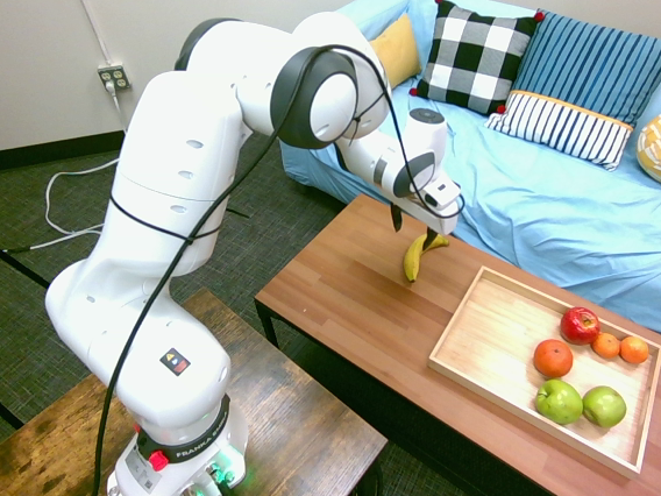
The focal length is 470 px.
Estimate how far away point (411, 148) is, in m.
0.855
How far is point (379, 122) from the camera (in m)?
0.666
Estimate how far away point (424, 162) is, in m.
0.857
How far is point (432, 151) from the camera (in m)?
0.880
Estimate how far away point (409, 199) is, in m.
1.038
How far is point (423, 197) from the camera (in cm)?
96.8
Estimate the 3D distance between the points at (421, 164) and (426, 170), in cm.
2.1
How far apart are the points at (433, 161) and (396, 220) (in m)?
0.283
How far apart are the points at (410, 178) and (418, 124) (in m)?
0.106
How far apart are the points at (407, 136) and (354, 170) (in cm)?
12.3
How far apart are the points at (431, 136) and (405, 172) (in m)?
0.091
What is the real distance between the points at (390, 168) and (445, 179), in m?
0.176
